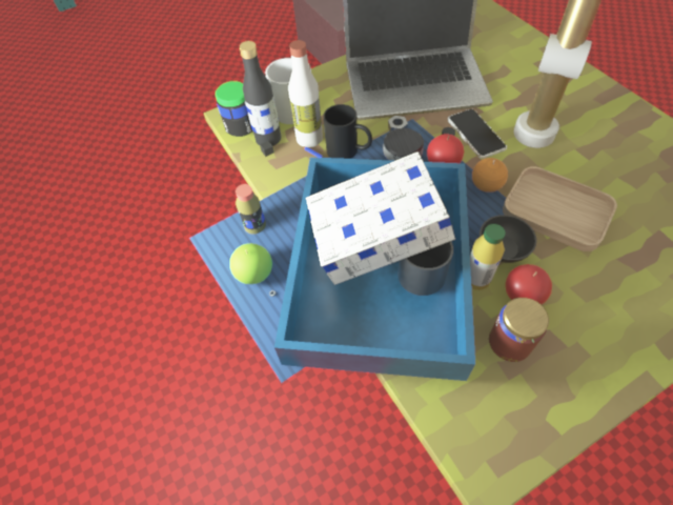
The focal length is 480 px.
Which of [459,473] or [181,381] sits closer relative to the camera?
[459,473]

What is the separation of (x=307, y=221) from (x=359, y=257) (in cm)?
16.9

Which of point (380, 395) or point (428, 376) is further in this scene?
point (380, 395)

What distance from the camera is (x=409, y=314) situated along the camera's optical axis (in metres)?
0.826

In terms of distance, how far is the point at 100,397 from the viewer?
1.643 m

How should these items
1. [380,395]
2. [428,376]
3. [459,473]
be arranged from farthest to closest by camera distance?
[380,395] → [428,376] → [459,473]

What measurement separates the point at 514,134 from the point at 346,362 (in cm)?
64.7

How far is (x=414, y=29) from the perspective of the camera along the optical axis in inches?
46.05

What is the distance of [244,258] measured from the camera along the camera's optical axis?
0.829 metres

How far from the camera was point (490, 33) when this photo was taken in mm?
1268

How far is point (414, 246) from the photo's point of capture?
0.764m

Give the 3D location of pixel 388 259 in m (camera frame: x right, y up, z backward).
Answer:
(0.085, -0.011, -0.776)

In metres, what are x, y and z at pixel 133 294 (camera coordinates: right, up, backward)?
(-0.794, -0.162, -1.864)

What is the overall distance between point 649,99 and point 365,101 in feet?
6.289

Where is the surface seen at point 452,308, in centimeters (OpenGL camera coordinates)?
(20.1, -9.7, -82.7)

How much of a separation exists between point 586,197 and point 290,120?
651 millimetres

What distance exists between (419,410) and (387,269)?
256 mm

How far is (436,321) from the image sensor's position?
2.676 feet

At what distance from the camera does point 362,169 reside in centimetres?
94.1

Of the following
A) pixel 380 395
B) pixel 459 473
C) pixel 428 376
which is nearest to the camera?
pixel 459 473

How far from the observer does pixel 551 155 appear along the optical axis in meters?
1.018

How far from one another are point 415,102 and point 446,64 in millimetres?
161
